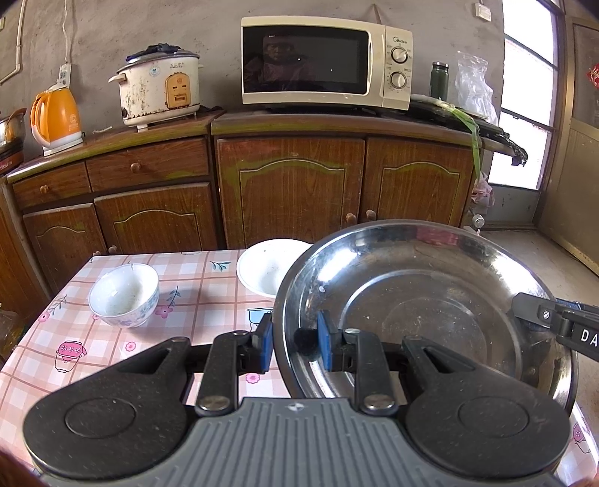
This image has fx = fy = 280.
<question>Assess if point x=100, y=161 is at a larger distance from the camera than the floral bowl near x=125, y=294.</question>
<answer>yes</answer>
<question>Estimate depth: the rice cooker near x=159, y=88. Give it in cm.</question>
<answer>62.8 centimeters</answer>
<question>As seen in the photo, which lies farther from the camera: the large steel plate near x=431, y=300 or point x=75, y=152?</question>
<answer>point x=75, y=152</answer>
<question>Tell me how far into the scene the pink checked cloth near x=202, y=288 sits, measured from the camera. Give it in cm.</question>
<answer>48.7 centimeters</answer>
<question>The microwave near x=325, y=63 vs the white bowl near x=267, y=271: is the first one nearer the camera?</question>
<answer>no</answer>
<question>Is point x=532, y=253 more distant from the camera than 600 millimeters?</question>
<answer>yes</answer>
